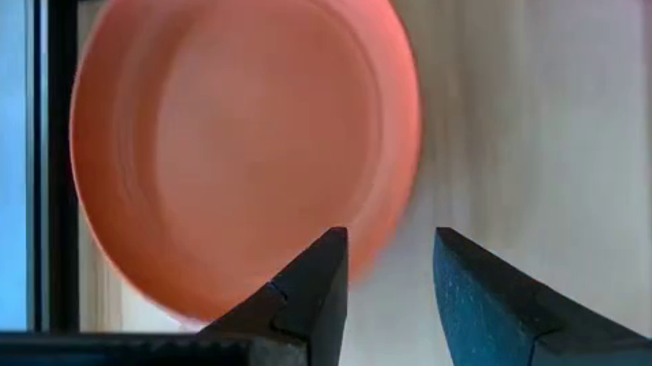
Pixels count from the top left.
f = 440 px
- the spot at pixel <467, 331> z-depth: 8.1 cm
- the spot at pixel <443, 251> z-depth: 9.2 cm
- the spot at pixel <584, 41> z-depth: 17.6 cm
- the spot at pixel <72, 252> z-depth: 29.4 cm
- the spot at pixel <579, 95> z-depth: 17.7 cm
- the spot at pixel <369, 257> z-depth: 18.4 cm
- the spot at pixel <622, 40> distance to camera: 17.0 cm
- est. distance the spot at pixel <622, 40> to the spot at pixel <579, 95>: 2.8 cm
